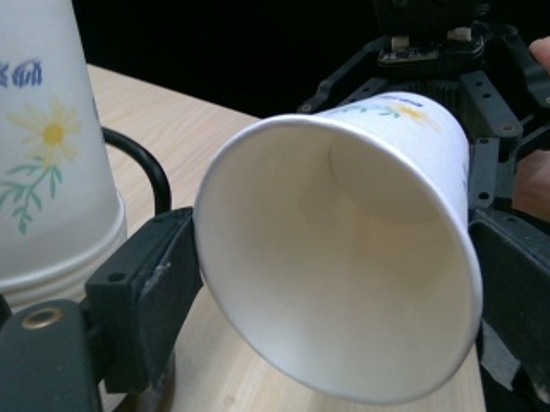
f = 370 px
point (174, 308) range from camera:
82 mm
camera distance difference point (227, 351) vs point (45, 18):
136 mm
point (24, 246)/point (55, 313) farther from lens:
point (24, 246)
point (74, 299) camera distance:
126 mm
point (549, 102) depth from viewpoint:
132 mm
